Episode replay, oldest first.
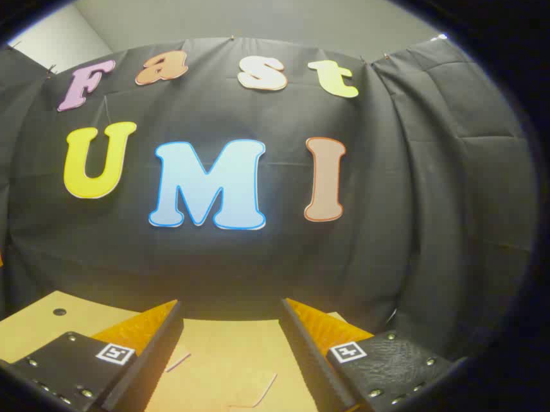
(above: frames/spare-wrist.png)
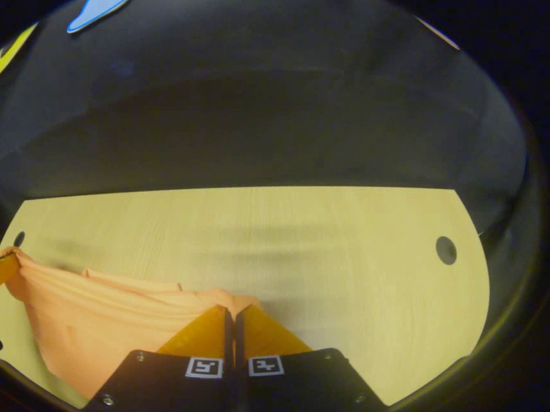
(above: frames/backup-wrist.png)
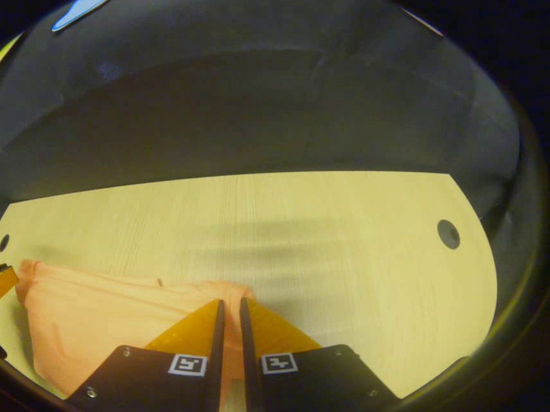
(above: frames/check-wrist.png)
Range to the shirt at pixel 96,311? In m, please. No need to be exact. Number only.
0.13
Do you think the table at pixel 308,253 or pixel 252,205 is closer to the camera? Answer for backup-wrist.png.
table at pixel 308,253
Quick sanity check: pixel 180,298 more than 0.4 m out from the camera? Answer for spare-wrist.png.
Yep.
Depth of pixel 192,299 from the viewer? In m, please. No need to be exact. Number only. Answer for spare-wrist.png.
0.58
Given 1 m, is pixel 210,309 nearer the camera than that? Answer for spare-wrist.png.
Yep.
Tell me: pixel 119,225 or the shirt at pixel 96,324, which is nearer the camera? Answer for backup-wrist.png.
shirt at pixel 96,324
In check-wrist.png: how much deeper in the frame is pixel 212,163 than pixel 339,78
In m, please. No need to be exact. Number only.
0.08
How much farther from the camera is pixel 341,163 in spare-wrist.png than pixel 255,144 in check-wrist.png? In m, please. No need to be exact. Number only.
0.45
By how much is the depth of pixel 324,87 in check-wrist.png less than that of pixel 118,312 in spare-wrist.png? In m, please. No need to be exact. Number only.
0.25
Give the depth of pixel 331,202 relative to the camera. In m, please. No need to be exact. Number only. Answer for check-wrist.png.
0.27
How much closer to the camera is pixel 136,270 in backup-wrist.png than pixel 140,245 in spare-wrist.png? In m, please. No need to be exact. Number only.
0.33
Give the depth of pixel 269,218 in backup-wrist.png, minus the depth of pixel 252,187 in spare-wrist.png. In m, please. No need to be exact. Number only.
-0.35
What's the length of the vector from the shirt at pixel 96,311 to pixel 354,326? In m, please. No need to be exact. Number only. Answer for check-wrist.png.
0.27
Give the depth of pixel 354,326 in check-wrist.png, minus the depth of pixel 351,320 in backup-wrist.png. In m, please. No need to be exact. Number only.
-0.03
